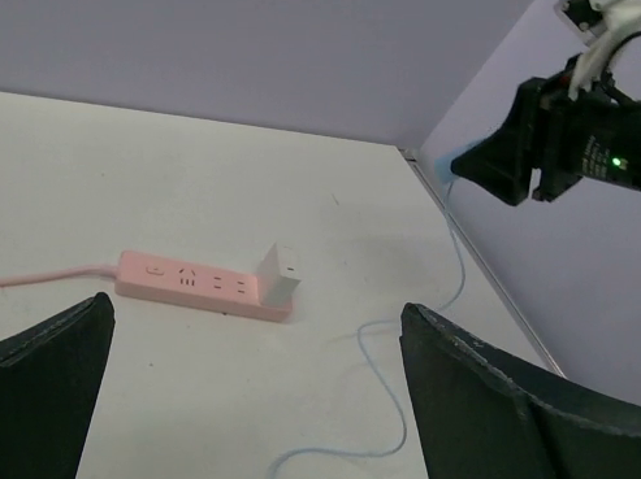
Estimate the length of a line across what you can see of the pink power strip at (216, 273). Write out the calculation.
Actual span ~ 19.1 cm
Endpoints: (120, 259), (295, 286)
Apparent span = sqrt((295 - 120)**2 + (286 - 259)**2) = 177 px
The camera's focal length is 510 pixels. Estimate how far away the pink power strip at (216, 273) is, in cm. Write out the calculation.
Distance = focal length * actual span / apparent span = 510 * 19.1 / 177 = 55.0 cm
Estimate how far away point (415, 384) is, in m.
0.13
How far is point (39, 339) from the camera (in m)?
0.11
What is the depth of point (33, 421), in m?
0.10
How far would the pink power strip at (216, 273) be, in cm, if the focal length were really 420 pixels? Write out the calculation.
Distance = focal length * actual span / apparent span = 420 * 19.1 / 177 = 45.3 cm
